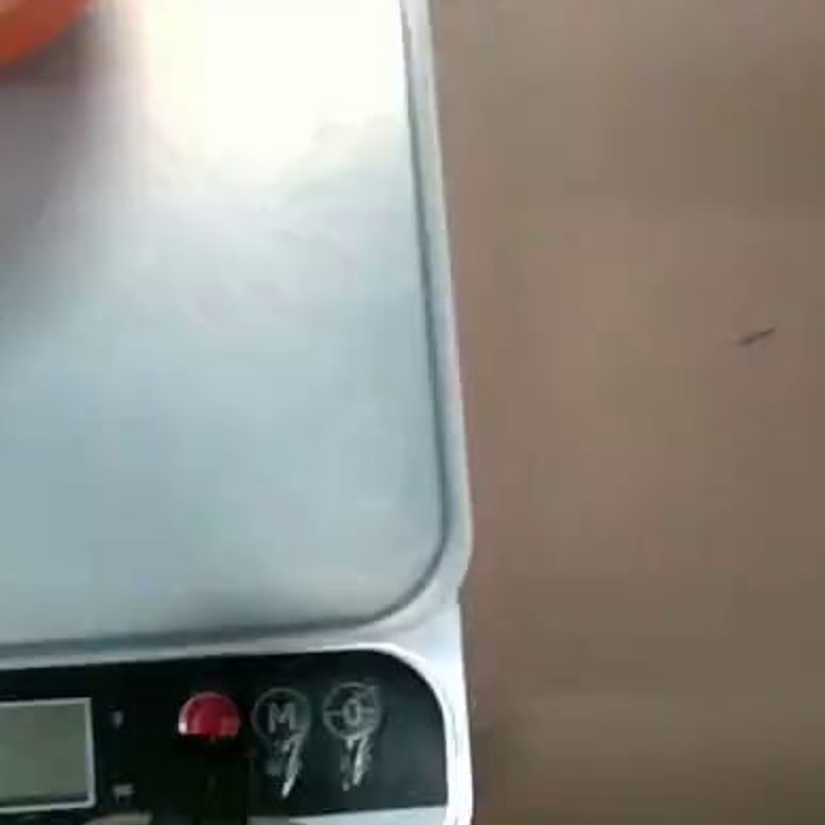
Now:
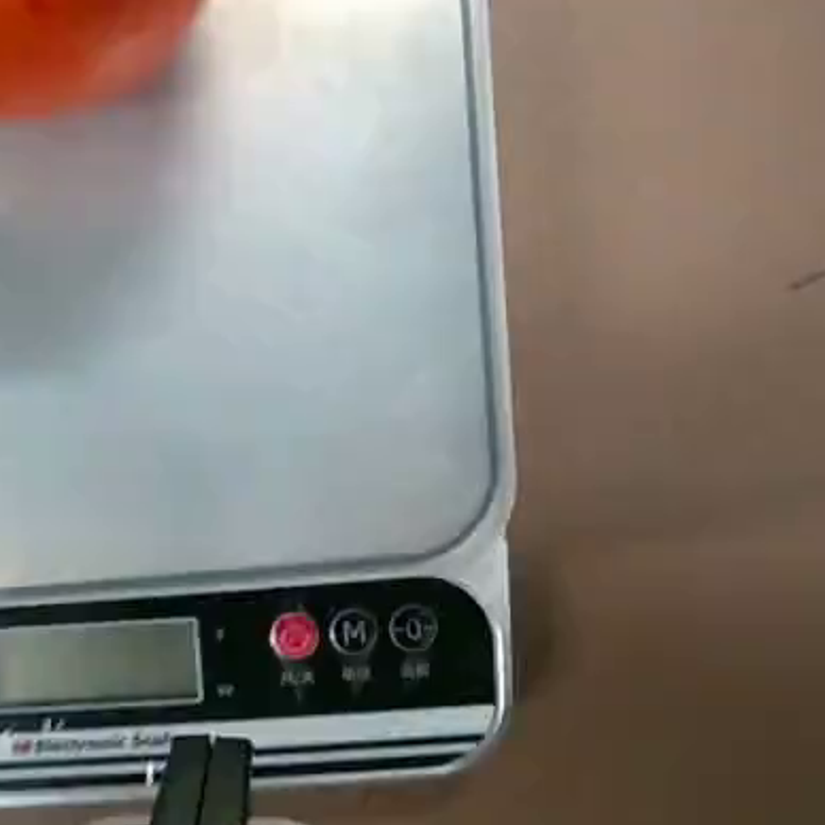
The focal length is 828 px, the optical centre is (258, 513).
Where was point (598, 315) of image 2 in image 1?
[549, 361]
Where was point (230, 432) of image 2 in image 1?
[134, 467]
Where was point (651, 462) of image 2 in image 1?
[611, 523]
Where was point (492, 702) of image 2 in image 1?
[443, 805]
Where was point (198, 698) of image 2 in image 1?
[89, 801]
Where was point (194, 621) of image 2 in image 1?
[86, 702]
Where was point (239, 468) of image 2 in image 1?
[143, 511]
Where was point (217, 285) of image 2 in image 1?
[123, 293]
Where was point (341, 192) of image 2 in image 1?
[269, 195]
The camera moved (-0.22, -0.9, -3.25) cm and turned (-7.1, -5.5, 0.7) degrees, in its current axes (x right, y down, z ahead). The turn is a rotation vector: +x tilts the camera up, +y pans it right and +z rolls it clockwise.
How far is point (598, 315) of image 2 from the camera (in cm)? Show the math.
In image 1: (549, 361)
Lens distortion: small
Corrected for the turn = (549, 361) rotated by (7.1, 5.5, -0.7) degrees = (650, 239)
Parallax in y = 239 - 315 = -76 px
Pixels from centre = 239 - 513 = -274 px
Depth = (focal length * move down - pixels from centre * move ahead) / parallax = (828 * (-0.9) - (-274) * (-3.25)) / (-76) = (-745.2 - 890.5) / (-76) = -1635.7 / (-76) = 21.5 cm
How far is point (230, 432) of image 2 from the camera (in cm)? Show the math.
In image 1: (134, 467)
Lens distortion: small
Corrected for the turn = (134, 467) rotated by (7.1, 5.5, -0.7) degrees = (212, 365)
Parallax in y = 365 - 432 = -67 px
Pixels from centre = 365 - 513 = -148 px
Depth = (focal length * move down - pixels from centre * move ahead) / parallax = (828 * (-0.9) - (-148) * (-3.25)) / (-67) = (-745.2 - 481) / (-67) = -1226.2 / (-67) = 18.3 cm
